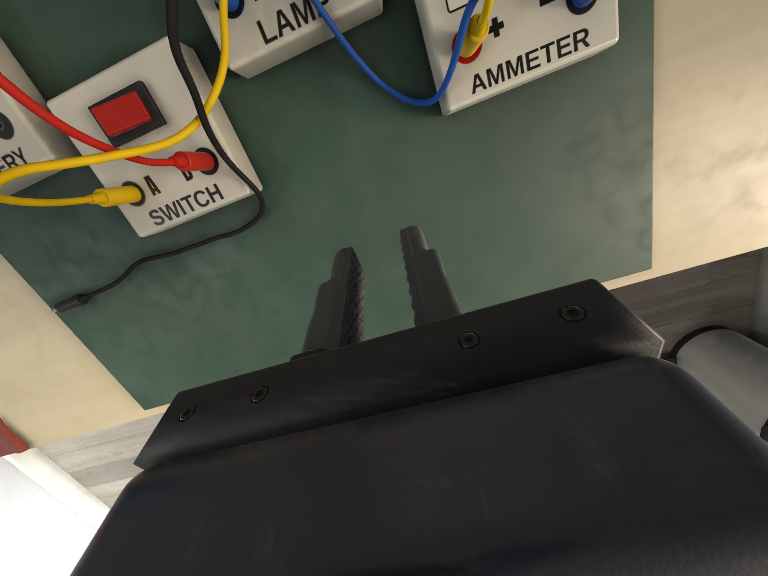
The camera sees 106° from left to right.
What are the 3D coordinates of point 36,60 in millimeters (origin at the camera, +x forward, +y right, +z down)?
(208, -250, -164)

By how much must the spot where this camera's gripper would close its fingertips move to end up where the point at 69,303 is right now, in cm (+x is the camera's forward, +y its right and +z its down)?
(12.2, -30.0, 3.3)

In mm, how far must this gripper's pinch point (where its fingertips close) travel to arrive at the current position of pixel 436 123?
126

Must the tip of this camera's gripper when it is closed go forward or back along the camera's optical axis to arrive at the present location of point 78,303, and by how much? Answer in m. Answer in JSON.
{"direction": "forward", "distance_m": 0.122}

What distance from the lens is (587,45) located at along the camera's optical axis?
172 millimetres

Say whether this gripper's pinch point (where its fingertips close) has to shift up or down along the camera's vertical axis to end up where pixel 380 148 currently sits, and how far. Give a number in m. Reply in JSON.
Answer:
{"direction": "up", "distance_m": 0.089}

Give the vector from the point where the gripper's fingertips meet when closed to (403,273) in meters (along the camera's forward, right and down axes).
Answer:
(0.109, 0.019, 0.005)

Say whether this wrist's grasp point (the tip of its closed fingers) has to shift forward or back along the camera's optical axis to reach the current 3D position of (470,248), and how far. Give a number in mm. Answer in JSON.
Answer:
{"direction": "forward", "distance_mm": 97}

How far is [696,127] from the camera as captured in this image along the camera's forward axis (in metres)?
0.216

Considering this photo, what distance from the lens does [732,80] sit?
20.4 cm

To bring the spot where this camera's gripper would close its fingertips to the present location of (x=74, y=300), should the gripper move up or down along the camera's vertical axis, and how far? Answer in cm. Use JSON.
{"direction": "down", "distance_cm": 3.0}

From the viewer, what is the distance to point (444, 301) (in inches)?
3.62

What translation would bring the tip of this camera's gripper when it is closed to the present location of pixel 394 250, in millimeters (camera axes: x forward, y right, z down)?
(101, 11, -15)

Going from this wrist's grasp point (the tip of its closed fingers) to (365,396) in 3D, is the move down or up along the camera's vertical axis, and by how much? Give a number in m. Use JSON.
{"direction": "down", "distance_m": 0.040}

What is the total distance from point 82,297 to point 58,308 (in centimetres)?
2.8

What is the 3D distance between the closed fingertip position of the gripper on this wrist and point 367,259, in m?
0.106

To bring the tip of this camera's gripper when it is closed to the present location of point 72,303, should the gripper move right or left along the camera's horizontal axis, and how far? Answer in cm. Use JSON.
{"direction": "left", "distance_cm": 29.7}

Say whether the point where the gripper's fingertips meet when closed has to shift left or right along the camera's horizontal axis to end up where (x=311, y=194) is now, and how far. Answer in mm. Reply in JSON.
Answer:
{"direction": "left", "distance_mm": 59}
